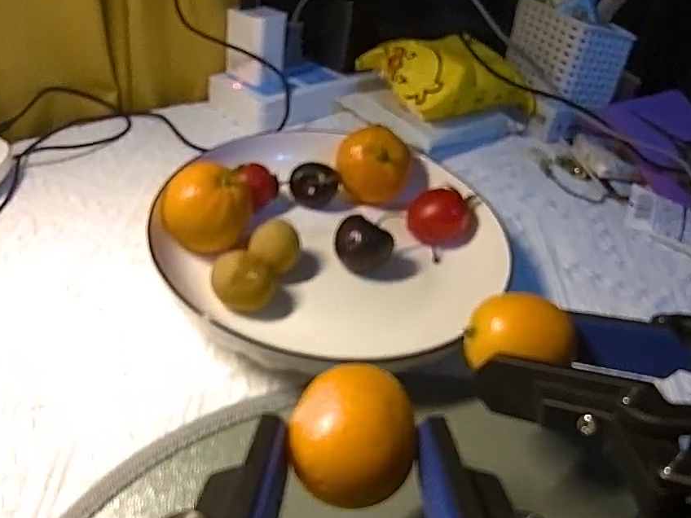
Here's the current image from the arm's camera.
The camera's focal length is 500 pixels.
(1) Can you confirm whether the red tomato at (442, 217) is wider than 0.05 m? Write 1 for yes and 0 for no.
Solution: 0
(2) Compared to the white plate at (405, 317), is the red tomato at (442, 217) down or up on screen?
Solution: up
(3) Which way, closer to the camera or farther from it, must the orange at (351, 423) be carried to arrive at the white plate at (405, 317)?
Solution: farther
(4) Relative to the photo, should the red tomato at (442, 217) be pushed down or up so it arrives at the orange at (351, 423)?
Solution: down
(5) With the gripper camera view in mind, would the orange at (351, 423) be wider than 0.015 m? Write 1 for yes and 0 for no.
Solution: 1
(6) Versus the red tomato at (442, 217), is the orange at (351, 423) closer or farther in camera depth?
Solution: closer
